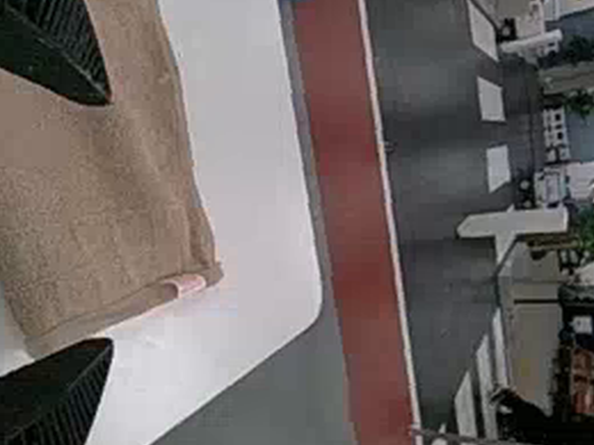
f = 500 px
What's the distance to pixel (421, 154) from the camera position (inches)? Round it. 151
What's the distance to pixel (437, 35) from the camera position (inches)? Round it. 179
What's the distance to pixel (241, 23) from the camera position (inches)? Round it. 19
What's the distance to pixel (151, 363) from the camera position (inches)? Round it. 14
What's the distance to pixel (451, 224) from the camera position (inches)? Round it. 174
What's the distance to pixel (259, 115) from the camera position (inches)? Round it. 20
